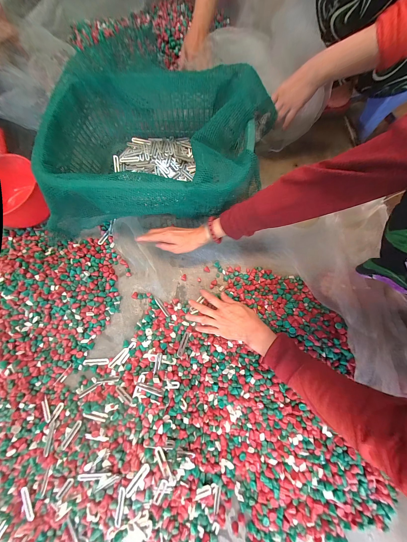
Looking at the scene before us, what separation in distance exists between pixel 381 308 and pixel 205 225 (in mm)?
371

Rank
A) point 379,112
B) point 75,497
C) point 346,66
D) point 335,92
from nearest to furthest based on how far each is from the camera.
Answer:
point 75,497
point 346,66
point 335,92
point 379,112

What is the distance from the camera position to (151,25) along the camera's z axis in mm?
637

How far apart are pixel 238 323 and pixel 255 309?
89 mm

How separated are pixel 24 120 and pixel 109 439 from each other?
35.35 inches

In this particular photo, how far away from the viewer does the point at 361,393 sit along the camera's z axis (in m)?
0.261

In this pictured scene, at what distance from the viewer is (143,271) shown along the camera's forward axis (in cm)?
49.7

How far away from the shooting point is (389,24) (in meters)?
0.345

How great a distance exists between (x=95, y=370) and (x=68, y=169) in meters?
0.479

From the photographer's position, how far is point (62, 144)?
45.9 centimetres

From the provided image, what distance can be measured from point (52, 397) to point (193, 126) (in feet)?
2.565

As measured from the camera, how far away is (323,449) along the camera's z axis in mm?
365

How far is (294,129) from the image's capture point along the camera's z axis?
0.528m

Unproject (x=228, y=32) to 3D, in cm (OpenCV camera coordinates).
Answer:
(5.5, -52.4, 42.2)

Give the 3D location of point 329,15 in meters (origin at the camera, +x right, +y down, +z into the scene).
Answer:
(0.279, -0.566, 0.426)

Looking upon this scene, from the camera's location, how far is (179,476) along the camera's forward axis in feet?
1.172

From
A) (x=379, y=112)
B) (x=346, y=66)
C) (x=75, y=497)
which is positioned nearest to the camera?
(x=75, y=497)

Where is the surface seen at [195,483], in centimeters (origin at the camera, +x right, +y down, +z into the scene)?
(-1.5, 41.1, 37.2)

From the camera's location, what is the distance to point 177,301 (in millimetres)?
476

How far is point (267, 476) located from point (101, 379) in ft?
1.298

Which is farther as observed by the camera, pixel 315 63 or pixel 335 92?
pixel 335 92

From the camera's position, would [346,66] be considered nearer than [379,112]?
Yes

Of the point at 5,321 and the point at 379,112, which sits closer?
the point at 5,321
